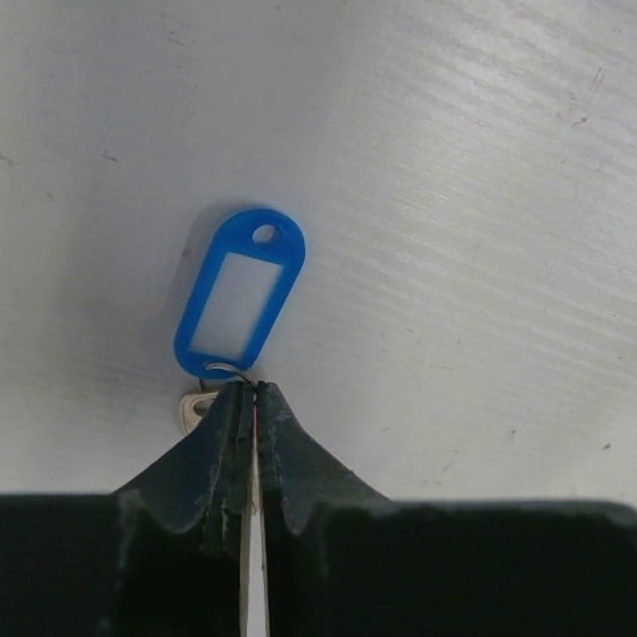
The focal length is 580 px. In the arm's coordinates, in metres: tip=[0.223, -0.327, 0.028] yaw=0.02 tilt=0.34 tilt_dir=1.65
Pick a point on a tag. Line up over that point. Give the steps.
Tag: pixel (239, 291)
Where the gripper would land: (257, 378)
Gap right in the image ≈ -0.003 m
Gap up in the image ≈ 0.027 m
Image right, in the arm's axes = (cos(yaw), sin(yaw)) = (cos(0.02), sin(0.02)) = (1.000, 0.020)
Image up, in the arm's axes = (-sin(yaw), cos(yaw)) = (-0.020, 1.000)
Move = gap right * image right + gap up * image up = -0.003 * (1.000, 0.020) + 0.027 * (-0.020, 1.000) = (-0.004, 0.027) m
New position = tip + move = (0.223, -0.327) + (-0.004, 0.027) = (0.219, -0.300) m
Distance to move = sqrt((-0.004)^2 + 0.027^2) = 0.027 m
Lined up before moving (within 0.02 m)? 0.027 >= 0.02, so no
